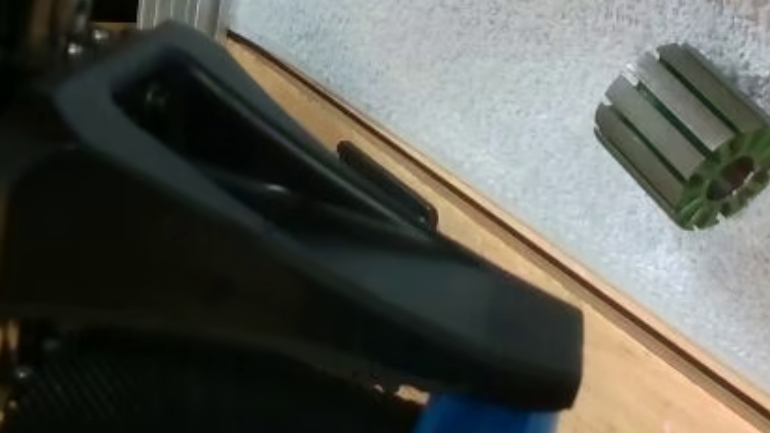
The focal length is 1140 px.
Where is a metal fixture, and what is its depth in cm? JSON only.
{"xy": [692, 139], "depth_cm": 32.1}
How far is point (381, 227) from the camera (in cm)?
16.4
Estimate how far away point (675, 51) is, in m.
0.339
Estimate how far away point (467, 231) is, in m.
0.465
